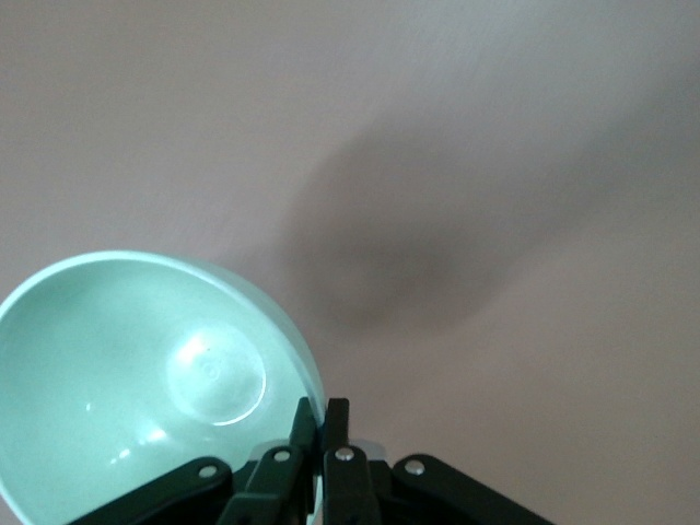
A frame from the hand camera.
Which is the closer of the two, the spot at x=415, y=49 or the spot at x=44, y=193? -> The spot at x=415, y=49
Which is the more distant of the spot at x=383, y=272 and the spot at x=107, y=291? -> The spot at x=383, y=272
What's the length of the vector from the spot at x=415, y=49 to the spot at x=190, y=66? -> 0.140 metres
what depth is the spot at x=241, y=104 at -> 0.268 metres
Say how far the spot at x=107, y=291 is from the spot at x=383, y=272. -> 0.168 metres
